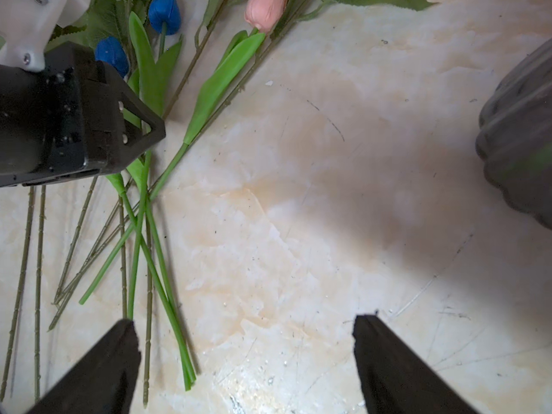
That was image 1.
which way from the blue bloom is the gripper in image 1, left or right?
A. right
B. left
A
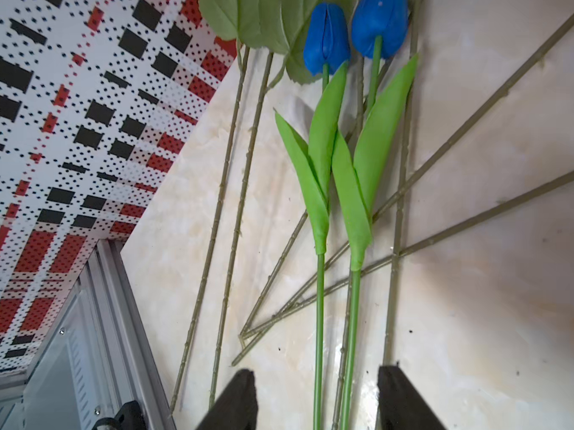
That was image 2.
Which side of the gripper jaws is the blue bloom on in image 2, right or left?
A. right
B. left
A
